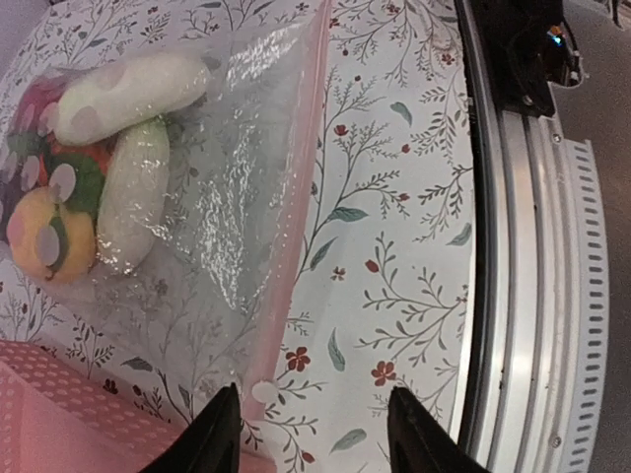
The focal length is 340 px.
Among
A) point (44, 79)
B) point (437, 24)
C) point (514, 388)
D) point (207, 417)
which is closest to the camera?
point (207, 417)

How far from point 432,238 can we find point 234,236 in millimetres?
154

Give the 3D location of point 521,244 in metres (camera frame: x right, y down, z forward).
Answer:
(0.171, 0.010, 0.239)

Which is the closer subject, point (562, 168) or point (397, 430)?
point (397, 430)

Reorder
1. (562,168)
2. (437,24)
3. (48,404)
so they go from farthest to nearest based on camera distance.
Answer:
(437,24)
(562,168)
(48,404)

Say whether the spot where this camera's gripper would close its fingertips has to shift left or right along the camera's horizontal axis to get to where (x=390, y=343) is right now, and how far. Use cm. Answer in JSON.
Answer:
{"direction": "right", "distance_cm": 5.6}

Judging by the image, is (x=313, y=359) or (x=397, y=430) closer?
(x=397, y=430)

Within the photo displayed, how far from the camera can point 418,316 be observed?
233mm

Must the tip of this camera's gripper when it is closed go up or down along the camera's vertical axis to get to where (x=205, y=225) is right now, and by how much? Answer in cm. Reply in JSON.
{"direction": "up", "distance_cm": 5.8}

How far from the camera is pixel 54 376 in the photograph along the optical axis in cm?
19.7

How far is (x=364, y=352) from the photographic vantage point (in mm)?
230

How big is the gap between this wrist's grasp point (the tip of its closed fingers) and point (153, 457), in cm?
13.7

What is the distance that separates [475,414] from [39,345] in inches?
15.65

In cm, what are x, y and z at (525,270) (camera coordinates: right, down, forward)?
(17.2, 3.1, 23.4)

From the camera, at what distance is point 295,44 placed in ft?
1.006

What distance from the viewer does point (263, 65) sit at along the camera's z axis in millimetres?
302

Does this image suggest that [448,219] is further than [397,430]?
Yes

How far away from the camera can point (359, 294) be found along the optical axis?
241mm

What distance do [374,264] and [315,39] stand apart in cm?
23.4

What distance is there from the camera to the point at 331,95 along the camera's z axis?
0.286 m

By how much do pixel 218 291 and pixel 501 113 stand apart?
0.974ft

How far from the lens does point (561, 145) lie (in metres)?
0.259

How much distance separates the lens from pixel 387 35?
0.995ft

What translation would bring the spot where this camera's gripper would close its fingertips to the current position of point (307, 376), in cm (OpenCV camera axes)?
(-0.4, 5.3, 13.4)

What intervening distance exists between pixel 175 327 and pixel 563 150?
38.4 cm

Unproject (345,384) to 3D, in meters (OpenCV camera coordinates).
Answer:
(0.024, 0.110, 0.225)

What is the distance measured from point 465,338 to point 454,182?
0.124 meters
